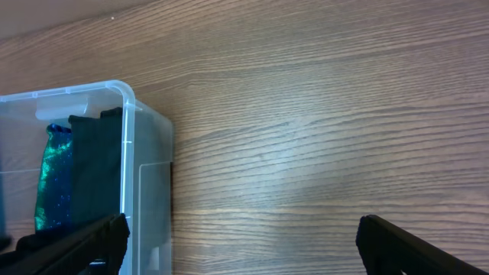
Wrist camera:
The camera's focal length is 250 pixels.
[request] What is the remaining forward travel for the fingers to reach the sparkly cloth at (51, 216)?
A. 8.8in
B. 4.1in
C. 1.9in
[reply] A. 8.8in
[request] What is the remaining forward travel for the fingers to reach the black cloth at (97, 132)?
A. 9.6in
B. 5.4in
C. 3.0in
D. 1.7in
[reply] A. 9.6in
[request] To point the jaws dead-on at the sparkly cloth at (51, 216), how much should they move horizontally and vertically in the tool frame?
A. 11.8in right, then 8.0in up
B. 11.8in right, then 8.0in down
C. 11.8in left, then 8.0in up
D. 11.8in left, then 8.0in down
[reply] D. 11.8in left, then 8.0in down
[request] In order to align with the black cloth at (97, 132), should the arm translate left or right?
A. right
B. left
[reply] B. left
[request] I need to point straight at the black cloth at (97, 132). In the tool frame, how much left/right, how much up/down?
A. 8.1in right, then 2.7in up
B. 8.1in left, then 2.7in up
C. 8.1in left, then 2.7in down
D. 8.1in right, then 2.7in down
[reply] C. 8.1in left, then 2.7in down
